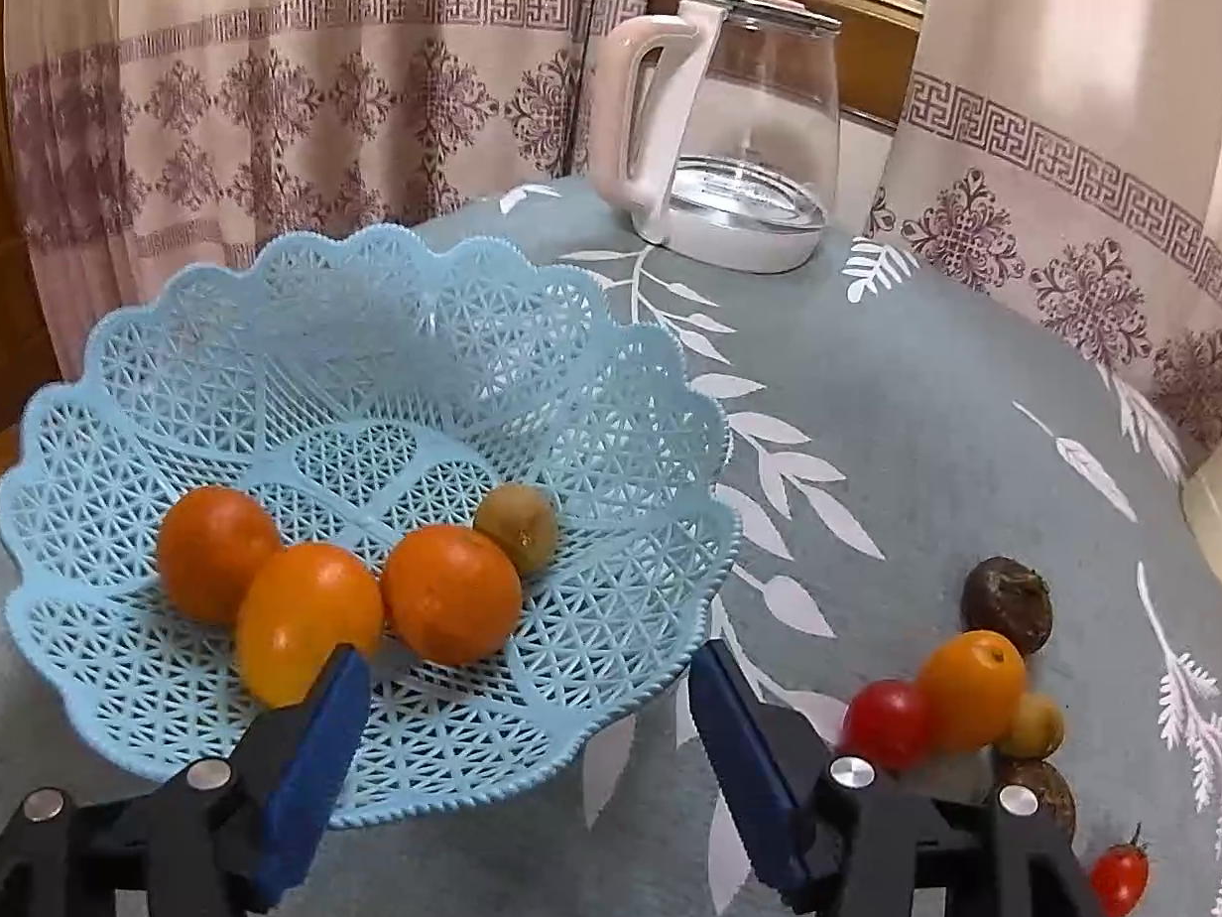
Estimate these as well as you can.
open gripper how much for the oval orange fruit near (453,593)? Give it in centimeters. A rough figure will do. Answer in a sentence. The true width of the oval orange fruit near (453,593) is 4 centimeters.
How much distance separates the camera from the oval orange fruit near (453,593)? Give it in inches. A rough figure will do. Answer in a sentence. The oval orange fruit near (453,593) sits 6 inches from the camera.
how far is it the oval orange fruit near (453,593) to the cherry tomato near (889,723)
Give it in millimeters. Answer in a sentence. The estimated distance from the cherry tomato near (889,723) to the oval orange fruit near (453,593) is 126 millimeters.
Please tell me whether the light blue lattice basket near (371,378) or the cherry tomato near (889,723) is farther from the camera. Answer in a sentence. Between the light blue lattice basket near (371,378) and the cherry tomato near (889,723), the object deeper in the scene is the light blue lattice basket.
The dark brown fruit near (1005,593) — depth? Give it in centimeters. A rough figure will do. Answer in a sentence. Relative to the camera, the dark brown fruit near (1005,593) sits at a depth of 17 centimeters.
